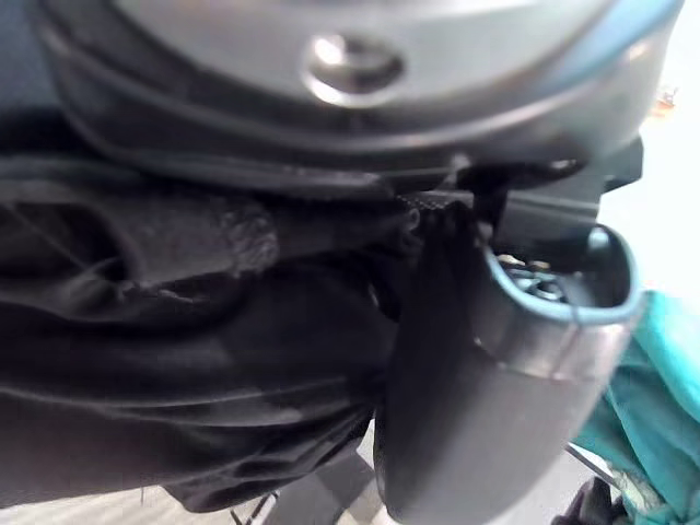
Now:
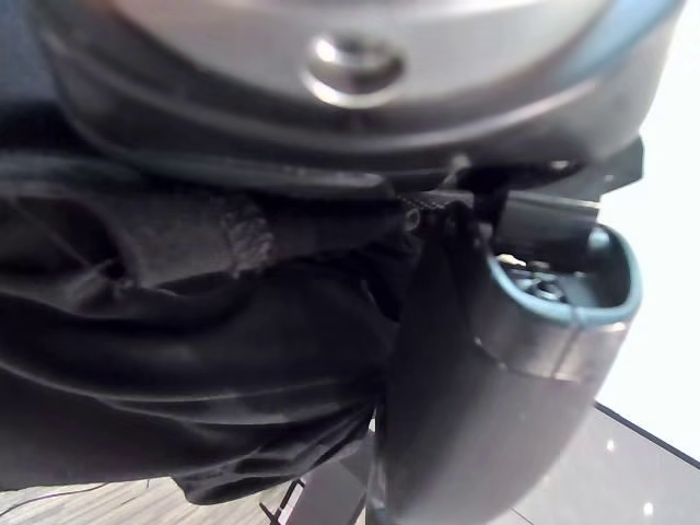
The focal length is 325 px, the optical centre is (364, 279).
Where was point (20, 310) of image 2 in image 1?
moved
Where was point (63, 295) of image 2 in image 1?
on the gripper
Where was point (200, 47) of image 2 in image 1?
on the gripper
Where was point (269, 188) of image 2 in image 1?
on the gripper
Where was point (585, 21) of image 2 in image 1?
on the gripper
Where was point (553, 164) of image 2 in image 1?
on the gripper
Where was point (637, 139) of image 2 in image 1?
on the gripper
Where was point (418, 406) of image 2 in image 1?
on the gripper
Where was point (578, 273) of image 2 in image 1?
on the gripper
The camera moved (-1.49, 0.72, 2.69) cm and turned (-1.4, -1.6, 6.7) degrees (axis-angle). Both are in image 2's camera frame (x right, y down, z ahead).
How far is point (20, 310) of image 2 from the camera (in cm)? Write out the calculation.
In image 1: it moved, so can't triangulate
Depth ≈ 6.8 cm
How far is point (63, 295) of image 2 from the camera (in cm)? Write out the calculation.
In image 1: it moves with the camera, so can't triangulate
Depth ≈ 6.5 cm
